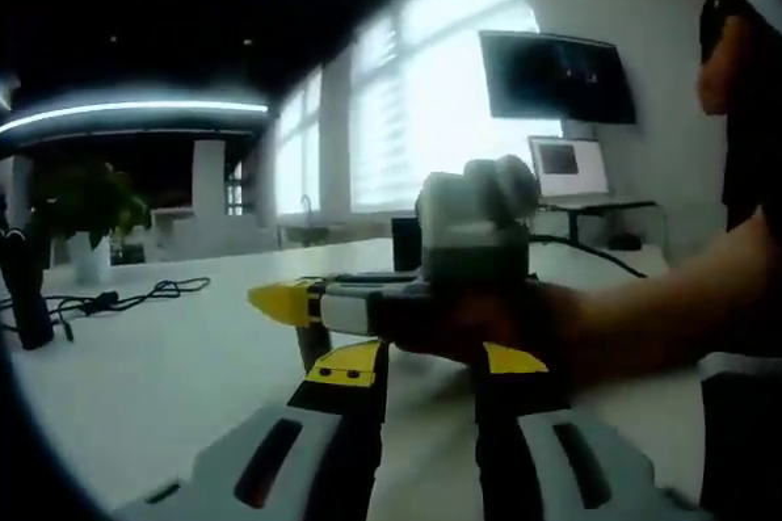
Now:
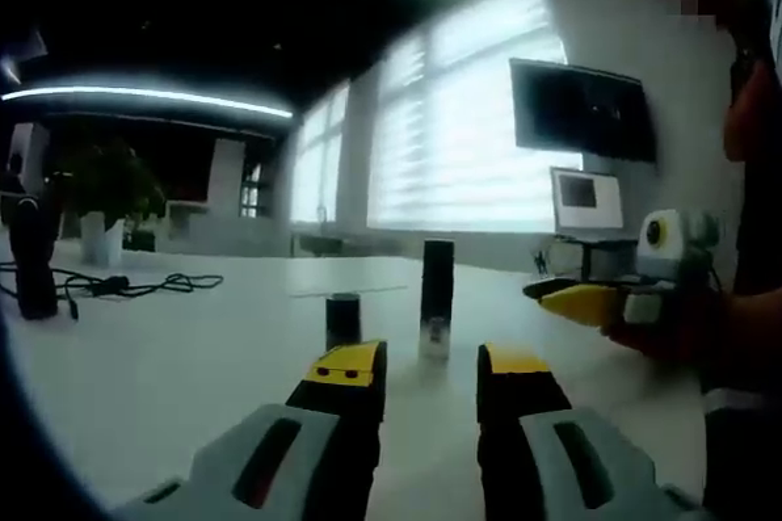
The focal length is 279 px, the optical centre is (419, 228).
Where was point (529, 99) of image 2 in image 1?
[502, 70]
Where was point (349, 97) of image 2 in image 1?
[323, 84]
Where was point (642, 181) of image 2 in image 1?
[623, 144]
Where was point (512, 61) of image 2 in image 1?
[482, 33]
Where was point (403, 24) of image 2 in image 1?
[372, 5]
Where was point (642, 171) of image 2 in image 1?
[623, 133]
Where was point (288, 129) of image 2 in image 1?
[265, 123]
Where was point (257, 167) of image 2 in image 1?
[239, 164]
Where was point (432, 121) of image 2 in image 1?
[408, 100]
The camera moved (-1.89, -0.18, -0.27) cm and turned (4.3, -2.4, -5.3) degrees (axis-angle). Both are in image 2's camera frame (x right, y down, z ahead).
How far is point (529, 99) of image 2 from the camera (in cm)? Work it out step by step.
Same point in image 1: (502, 70)
Lens distortion: too large to triangulate
Depth ≈ 89.7 cm
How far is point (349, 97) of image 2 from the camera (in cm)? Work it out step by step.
Same point in image 1: (323, 84)
Lens distortion: too large to triangulate
Depth ≈ 271.5 cm
